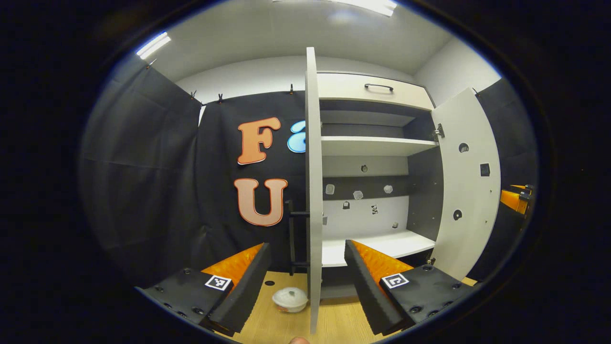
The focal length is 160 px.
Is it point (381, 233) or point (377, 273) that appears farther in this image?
point (381, 233)

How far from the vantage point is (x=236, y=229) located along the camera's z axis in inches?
25.69

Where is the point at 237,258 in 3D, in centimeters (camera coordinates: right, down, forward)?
(-5.4, 7.8, 9.7)

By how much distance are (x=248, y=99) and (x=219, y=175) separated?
1.505 ft

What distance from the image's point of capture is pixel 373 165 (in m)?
0.490

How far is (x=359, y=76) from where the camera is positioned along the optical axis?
0.886ft

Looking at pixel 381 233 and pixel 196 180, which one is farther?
pixel 196 180

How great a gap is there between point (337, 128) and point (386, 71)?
33.83 inches

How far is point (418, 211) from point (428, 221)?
0.217ft

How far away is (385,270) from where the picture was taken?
0.072 metres

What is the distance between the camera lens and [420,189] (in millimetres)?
387

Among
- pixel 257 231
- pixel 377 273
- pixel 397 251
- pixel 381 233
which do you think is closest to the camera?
pixel 377 273

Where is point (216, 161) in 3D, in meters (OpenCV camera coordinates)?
(-0.425, -0.067, 0.657)

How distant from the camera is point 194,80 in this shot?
1.124 metres

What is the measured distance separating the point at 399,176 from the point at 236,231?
30.47 inches

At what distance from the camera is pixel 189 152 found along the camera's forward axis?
0.686 metres

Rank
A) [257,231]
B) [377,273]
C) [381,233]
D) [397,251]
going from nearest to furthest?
[377,273]
[397,251]
[381,233]
[257,231]

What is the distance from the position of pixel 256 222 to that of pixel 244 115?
22.53 inches

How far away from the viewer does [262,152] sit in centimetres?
62.2

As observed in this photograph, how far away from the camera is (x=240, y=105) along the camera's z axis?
66.2cm

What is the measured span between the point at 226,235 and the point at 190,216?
0.235 m

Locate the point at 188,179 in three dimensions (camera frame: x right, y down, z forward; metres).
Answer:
(-0.626, 0.037, 0.657)

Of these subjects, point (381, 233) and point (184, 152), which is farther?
point (184, 152)
